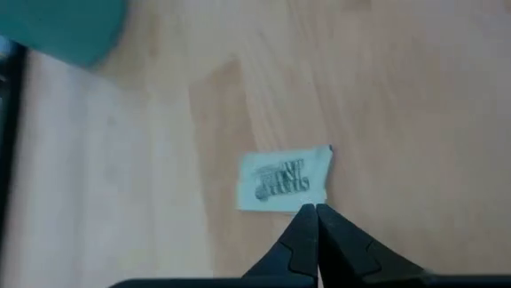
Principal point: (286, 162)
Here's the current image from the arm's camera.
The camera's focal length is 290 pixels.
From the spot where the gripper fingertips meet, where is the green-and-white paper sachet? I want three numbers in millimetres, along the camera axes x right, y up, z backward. [-12, 11, -51]
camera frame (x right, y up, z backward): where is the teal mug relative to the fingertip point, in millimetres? [-218, 148, -161]
